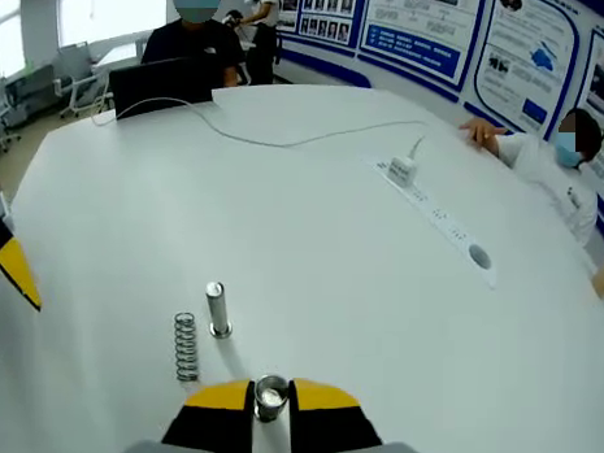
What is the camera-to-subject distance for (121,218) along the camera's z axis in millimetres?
260

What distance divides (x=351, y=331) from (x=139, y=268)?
199mm

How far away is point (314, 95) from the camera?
704 mm

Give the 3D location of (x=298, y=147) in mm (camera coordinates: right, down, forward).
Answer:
(-5, -130, 435)

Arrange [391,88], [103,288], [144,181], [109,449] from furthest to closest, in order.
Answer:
1. [391,88]
2. [144,181]
3. [103,288]
4. [109,449]

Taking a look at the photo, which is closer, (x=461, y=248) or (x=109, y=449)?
(x=109, y=449)

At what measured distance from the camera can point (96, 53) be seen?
267.6 centimetres

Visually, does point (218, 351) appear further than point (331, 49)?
No

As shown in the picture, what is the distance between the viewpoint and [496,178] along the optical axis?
0.575 m

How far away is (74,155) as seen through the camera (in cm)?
35.6

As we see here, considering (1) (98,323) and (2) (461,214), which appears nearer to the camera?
(1) (98,323)

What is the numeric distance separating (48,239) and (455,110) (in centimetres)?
238.6

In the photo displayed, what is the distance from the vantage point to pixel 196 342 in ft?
0.597

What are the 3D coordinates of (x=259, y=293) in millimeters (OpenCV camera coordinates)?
(-36, 57, 225)

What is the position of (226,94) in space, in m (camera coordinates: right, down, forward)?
(-0.183, -0.344, 0.624)

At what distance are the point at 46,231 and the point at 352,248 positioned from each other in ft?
1.208

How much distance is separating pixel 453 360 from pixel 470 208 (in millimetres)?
300

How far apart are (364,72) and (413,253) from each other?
275.1 centimetres

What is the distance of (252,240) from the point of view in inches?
10.58

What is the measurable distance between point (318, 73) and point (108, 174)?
3.339 m

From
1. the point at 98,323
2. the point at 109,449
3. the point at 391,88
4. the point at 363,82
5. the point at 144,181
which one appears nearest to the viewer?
the point at 109,449

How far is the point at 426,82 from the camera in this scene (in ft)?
6.280

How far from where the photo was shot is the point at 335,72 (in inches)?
110.33
